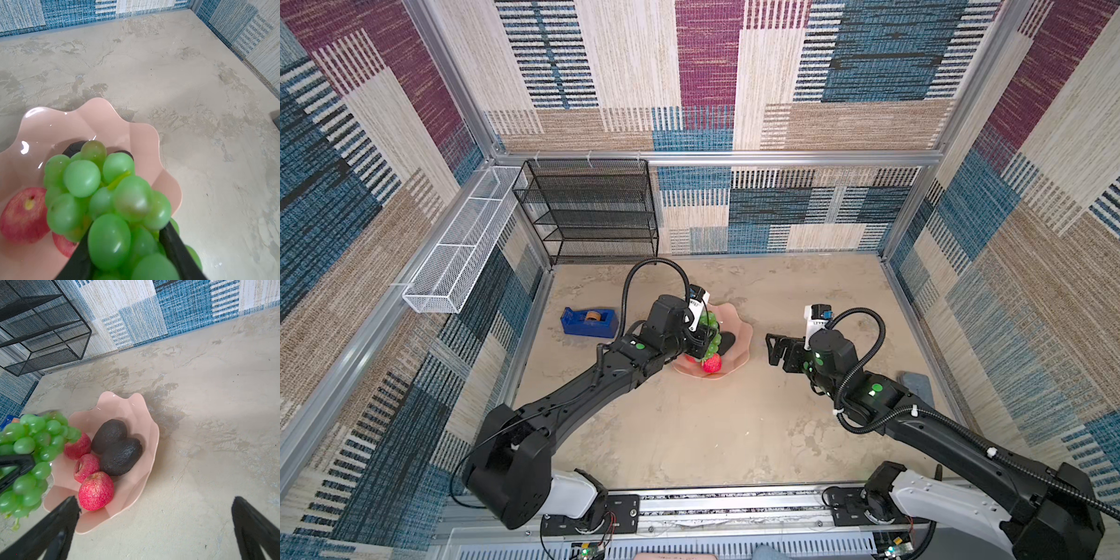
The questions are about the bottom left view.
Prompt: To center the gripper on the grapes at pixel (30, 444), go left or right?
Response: left

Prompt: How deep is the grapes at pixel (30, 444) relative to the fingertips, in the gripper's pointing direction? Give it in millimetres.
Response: approx. 95 millimetres

